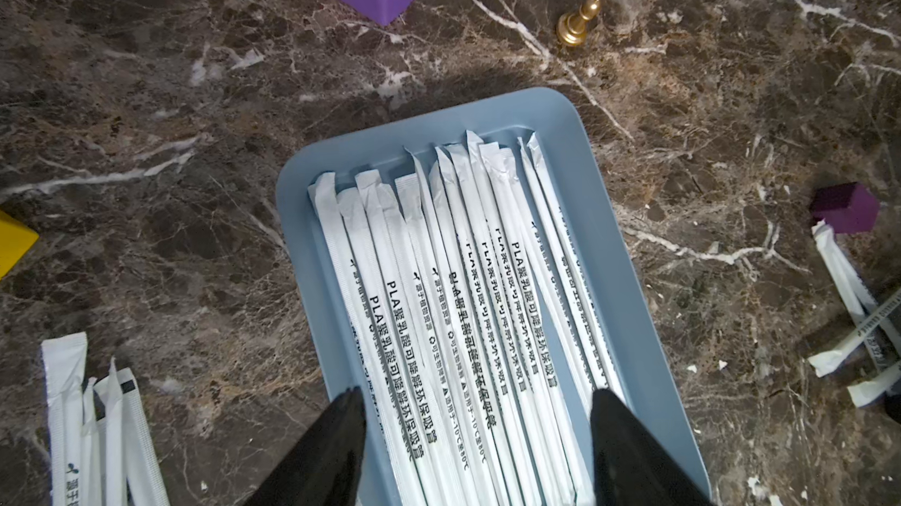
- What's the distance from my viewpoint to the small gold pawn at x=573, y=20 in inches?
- 11.1 inches
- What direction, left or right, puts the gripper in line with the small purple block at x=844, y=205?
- Right
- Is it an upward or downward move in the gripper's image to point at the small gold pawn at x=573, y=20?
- Up
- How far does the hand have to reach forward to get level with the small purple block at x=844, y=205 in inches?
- 8.2 inches
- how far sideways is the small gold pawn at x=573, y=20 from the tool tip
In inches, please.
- Right 3.2 inches
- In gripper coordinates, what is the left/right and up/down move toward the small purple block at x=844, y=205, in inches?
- Right 12.4 inches, down 2.1 inches
